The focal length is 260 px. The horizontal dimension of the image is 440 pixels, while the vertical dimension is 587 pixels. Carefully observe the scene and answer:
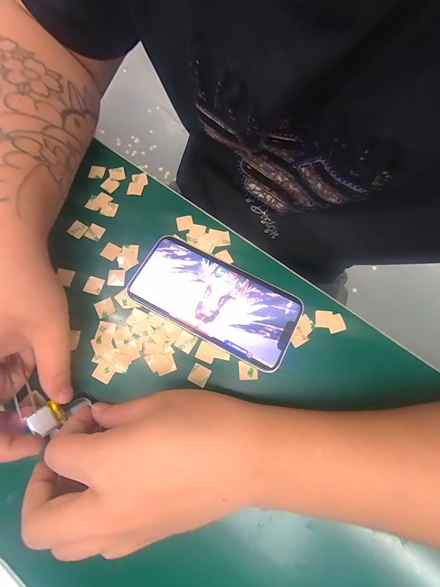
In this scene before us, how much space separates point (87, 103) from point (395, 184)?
0.906 feet

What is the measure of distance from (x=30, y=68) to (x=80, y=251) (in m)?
0.15

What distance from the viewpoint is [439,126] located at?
12.3 cm

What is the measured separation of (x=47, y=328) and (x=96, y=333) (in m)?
0.05

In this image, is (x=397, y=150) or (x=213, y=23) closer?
(x=397, y=150)

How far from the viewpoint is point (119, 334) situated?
0.22 m

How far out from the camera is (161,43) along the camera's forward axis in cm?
20.7

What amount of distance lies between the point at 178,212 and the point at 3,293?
15.9cm

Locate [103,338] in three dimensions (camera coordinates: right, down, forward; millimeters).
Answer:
(-99, 38, 219)

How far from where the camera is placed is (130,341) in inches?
8.60

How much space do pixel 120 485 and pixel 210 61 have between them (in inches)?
10.27

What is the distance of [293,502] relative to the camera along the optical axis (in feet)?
0.47

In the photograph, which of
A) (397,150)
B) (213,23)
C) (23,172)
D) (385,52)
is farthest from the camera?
(23,172)

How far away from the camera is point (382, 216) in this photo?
0.17 m

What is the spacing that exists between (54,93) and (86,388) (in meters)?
0.25

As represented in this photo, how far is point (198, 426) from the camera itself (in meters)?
0.15

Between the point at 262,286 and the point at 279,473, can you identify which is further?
the point at 262,286

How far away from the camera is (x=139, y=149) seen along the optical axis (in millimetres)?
1243

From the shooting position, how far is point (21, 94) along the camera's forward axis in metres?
0.21

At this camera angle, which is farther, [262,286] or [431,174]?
[262,286]

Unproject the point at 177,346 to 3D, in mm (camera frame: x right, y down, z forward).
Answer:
(-36, 45, 219)

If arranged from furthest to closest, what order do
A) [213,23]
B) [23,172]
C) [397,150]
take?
[23,172] > [213,23] > [397,150]

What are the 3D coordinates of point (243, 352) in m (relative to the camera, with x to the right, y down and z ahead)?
(0.019, 0.048, 0.211)
